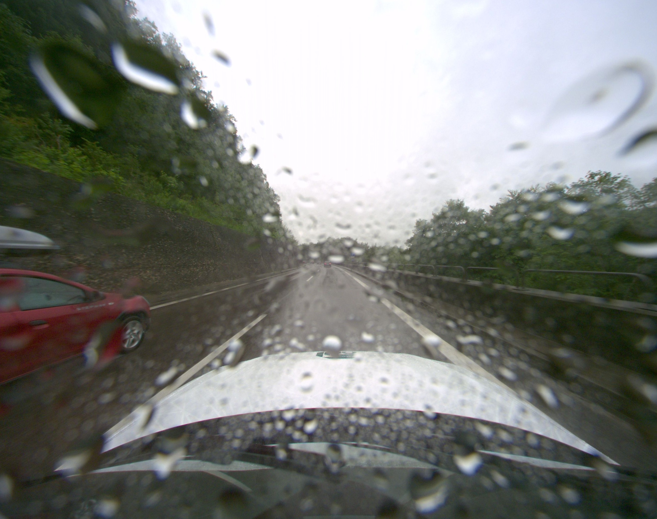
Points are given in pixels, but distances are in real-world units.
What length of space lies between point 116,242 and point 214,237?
319 inches

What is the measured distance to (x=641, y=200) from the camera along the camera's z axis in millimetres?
12997

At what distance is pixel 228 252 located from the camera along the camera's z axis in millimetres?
19114

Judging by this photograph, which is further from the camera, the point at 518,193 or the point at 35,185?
the point at 518,193

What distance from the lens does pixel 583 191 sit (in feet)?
45.2

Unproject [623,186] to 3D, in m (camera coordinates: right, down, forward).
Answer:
(15.48, -3.75, 13.09)

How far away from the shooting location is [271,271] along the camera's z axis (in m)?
30.1

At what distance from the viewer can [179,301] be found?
9.49 meters

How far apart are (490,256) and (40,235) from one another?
38.5 metres

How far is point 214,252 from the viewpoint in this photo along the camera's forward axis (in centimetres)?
1662

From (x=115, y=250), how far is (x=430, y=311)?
11034 millimetres

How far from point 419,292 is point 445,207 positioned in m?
24.9

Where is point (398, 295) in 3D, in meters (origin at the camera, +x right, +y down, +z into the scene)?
(2.71, 1.52, 10.22)

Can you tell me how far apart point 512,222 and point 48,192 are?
109 feet

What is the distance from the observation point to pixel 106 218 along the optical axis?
8934 millimetres

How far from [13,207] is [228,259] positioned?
1231cm

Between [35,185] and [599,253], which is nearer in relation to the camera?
[35,185]

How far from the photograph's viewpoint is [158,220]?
11.8 meters

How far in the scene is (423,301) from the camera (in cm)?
779

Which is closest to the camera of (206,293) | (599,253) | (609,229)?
(206,293)

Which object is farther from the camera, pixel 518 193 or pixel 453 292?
pixel 518 193

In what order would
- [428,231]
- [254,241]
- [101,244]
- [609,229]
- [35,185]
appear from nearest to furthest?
[35,185] → [101,244] → [609,229] → [254,241] → [428,231]

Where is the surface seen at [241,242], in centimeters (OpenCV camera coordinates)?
(-847, -140, 2264)
